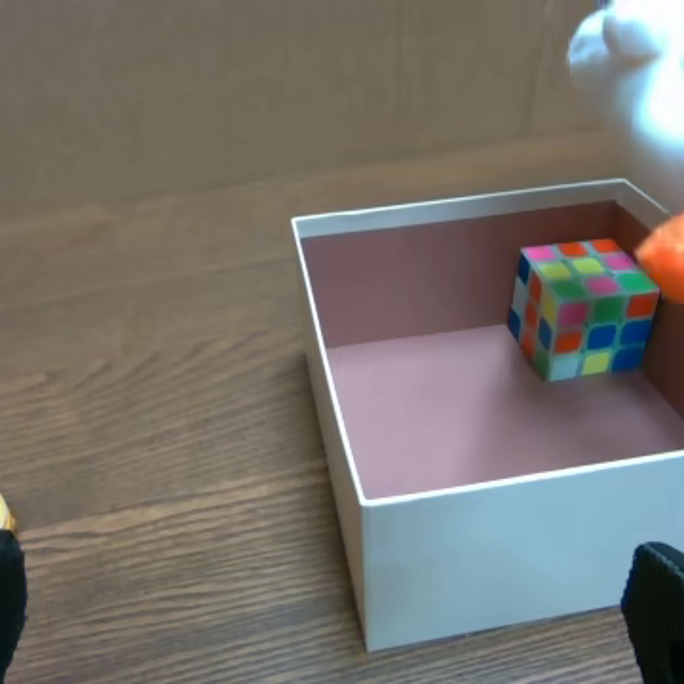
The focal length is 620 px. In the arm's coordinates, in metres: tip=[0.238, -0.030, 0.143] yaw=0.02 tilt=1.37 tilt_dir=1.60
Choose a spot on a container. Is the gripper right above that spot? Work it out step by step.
Container: pixel (576, 513)
Going straight down, the gripper lands: below the image
Error right in the image ~ 0.075 m
Error up in the image ~ 0.067 m
Image right, in the arm's axes = (cos(yaw), sin(yaw)) = (cos(0.02), sin(0.02)) = (1.000, 0.020)
Image up, in the arm's axes = (-sin(yaw), cos(yaw)) = (-0.020, 1.000)
Move = error right * image right + error up * image up = 0.075 * (1.000, 0.020) + 0.067 * (-0.020, 1.000) = (0.074, 0.069) m
Target = tip + move = (0.238, -0.030) + (0.074, 0.069) = (0.312, 0.039) m
Length of the move = sqrt(0.074**2 + 0.069**2) = 0.101 m
Lined up (within 0.02 m)? 0.101 >= 0.02, so no
